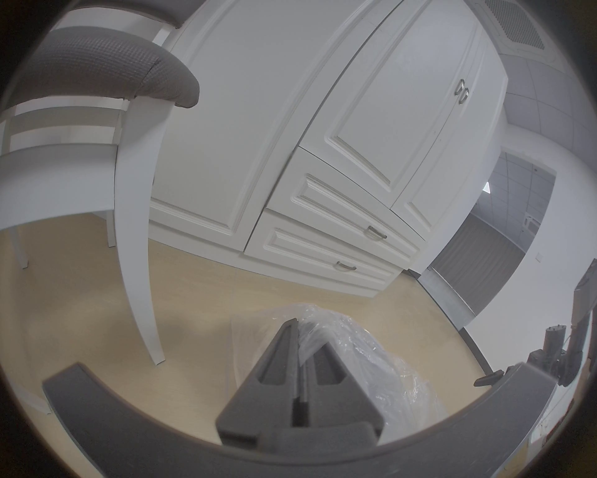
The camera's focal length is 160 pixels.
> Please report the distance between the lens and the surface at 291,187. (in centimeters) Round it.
Close to 42 centimeters.
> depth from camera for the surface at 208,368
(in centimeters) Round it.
Looks like 26 centimeters.
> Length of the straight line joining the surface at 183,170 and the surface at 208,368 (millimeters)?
I'd say 471 millimeters.
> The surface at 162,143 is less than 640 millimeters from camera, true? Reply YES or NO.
YES
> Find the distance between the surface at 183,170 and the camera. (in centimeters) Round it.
It's 34 centimeters away.
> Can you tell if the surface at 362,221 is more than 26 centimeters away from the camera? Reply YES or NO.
YES
